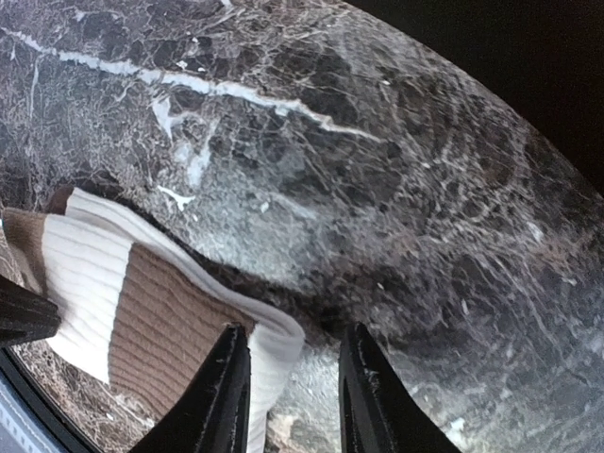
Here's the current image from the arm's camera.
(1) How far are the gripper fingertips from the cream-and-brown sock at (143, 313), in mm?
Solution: 73 mm
